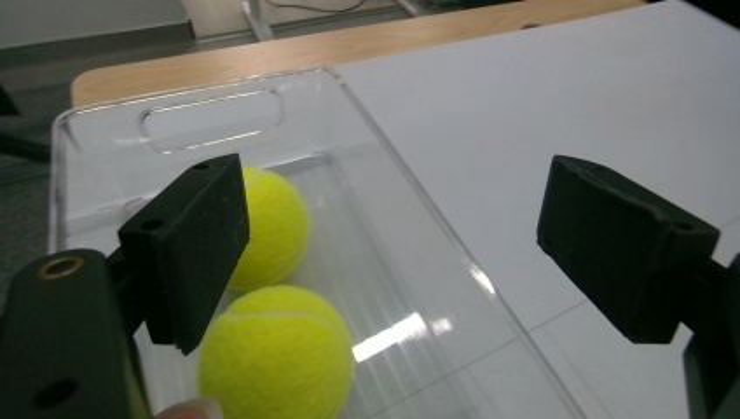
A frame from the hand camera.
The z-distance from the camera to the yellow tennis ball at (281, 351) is 14.5cm.
